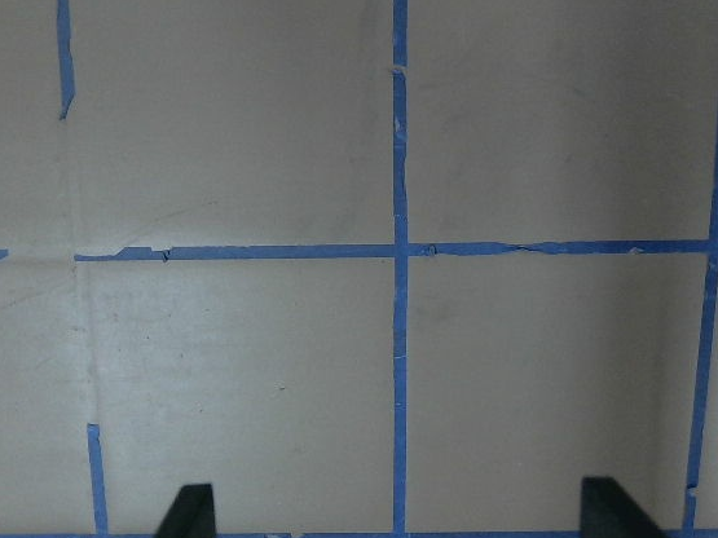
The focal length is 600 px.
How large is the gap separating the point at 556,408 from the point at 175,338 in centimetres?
30.7

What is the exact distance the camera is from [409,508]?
0.489m

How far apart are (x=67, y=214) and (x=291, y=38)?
214 mm

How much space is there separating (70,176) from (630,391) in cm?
46.3

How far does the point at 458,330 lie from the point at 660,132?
0.686ft

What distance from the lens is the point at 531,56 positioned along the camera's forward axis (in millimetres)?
434

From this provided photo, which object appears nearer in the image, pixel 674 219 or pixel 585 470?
pixel 674 219

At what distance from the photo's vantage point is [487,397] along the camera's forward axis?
0.475m

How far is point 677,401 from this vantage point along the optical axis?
475mm

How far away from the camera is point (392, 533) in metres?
0.493

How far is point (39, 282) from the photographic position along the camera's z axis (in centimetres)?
46.0

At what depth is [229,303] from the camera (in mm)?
463

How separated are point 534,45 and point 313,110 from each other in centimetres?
16.6

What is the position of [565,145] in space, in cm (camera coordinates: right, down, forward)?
(15.3, -9.1, 44.4)

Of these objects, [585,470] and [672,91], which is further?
[585,470]

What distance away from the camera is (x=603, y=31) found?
0.432m

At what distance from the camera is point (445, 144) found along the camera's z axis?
444 millimetres

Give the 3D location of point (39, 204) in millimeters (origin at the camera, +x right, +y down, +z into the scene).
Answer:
(-242, -49, 450)

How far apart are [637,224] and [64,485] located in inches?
19.70

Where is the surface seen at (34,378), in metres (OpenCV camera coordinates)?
(-0.258, 0.087, 0.472)
